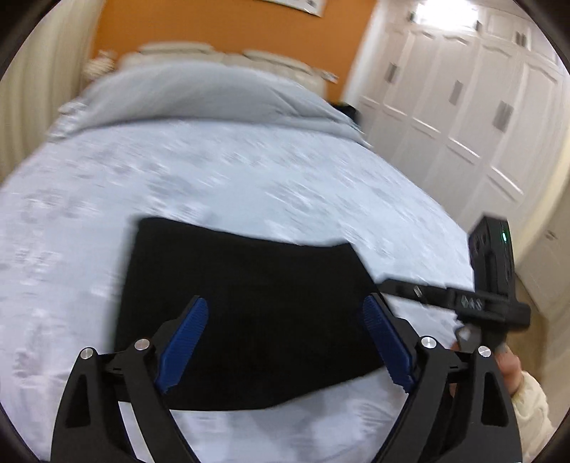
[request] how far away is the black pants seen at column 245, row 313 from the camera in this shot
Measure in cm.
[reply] Close to 22.8 cm.
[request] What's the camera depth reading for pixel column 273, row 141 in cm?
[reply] That's 76.1 cm.
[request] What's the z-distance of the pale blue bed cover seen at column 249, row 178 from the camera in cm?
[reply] 48.1 cm from the camera.
